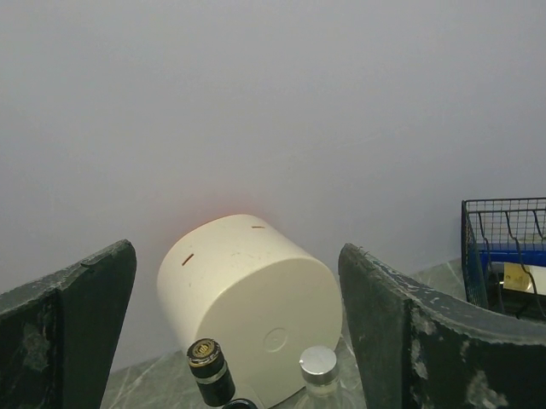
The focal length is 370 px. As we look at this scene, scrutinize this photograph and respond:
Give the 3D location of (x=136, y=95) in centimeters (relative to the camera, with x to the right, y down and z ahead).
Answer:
(-20.1, -16.1, 52.9)

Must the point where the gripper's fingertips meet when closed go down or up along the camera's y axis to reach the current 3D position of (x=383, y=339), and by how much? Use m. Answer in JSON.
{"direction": "down", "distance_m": 0.018}

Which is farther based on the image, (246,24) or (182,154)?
(182,154)

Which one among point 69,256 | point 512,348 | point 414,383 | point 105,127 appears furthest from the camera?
point 69,256

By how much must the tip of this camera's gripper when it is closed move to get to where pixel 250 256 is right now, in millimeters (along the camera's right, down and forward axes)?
(-14, 48, 321)

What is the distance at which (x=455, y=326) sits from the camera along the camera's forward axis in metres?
0.071

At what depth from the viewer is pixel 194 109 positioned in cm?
55.5

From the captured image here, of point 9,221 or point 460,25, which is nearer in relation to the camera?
point 9,221

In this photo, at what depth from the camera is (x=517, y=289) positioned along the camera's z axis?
1.847 feet

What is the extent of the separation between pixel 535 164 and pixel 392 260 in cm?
33.4

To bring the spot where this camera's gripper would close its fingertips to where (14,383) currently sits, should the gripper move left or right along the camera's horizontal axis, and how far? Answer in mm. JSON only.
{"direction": "left", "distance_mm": 36}

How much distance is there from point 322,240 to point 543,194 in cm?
47.6

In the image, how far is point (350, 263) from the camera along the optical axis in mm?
133

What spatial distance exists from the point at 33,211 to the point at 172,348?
13.78 inches

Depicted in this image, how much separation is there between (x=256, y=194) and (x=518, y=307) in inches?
17.02

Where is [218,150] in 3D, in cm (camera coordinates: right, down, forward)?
(-8.7, -8.6, 58.5)

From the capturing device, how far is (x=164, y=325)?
26.25 inches

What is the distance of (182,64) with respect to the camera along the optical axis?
0.529m

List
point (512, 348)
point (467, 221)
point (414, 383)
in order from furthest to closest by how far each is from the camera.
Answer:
point (467, 221) > point (414, 383) > point (512, 348)

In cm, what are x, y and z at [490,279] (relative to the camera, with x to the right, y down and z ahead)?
(33.6, 11.7, 58.8)

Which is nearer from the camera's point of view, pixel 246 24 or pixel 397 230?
pixel 246 24

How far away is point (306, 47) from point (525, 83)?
41.4 centimetres

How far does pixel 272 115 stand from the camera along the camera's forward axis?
1.928 ft

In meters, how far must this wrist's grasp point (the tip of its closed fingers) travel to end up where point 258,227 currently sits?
0.407

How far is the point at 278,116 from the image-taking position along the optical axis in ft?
1.937

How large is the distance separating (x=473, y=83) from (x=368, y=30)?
0.220m

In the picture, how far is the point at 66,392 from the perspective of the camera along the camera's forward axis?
91 millimetres
